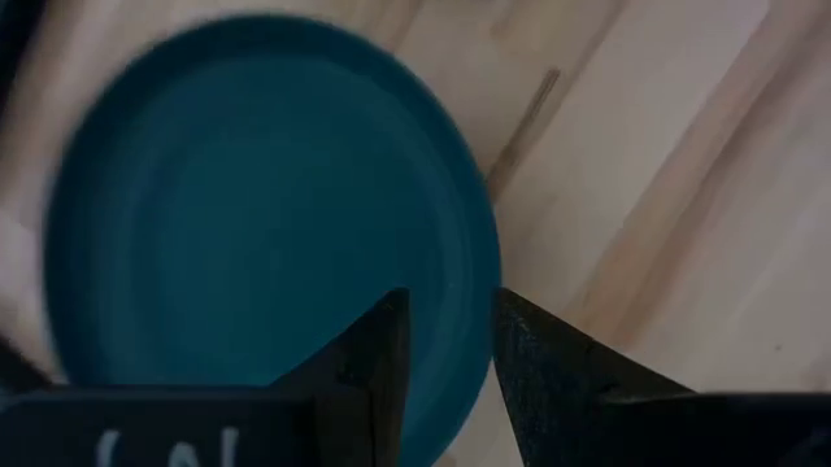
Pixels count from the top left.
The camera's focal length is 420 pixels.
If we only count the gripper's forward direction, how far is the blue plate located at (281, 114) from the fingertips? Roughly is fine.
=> 0.08 m.
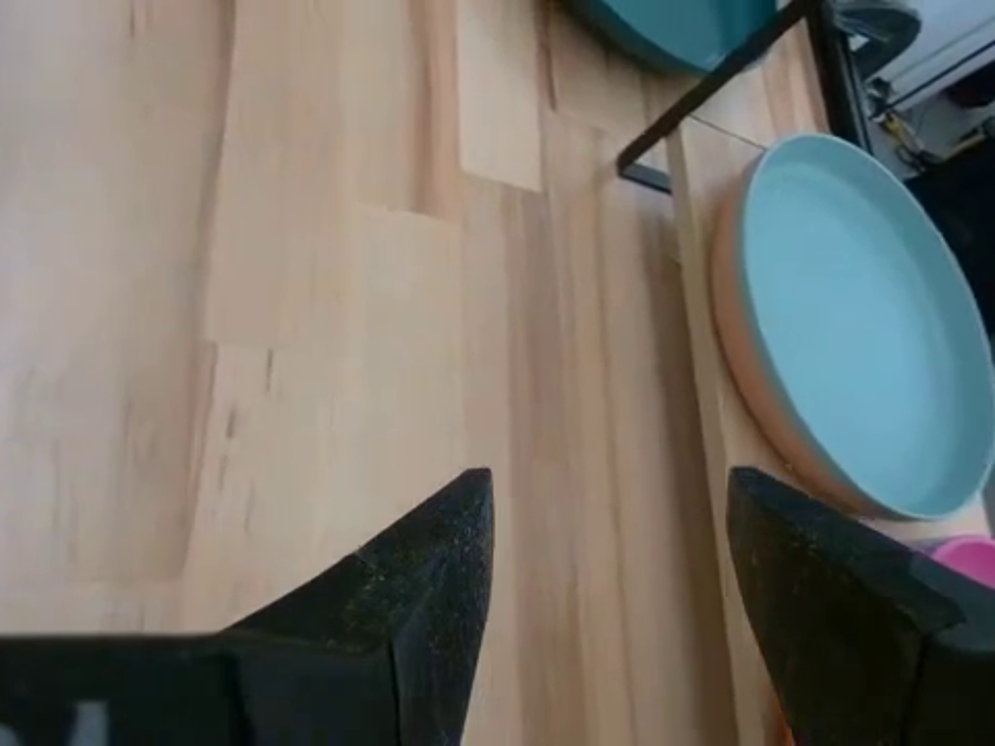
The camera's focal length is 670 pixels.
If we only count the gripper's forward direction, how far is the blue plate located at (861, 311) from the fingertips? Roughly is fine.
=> 0.22 m.
